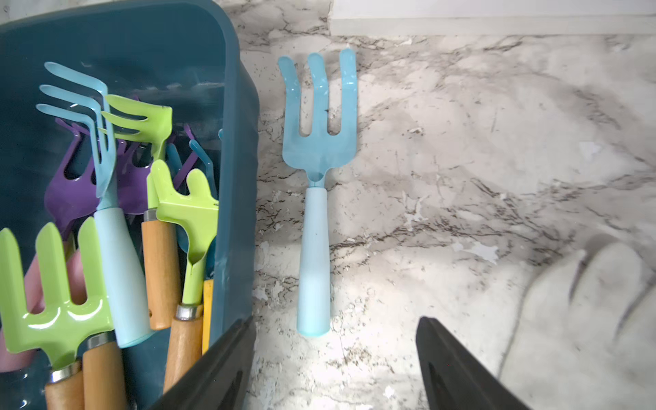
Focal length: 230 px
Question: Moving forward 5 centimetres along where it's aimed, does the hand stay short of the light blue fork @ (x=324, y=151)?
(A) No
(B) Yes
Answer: B

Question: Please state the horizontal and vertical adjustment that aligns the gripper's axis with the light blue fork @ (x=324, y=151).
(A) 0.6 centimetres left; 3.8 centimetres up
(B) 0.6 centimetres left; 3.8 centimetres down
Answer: A

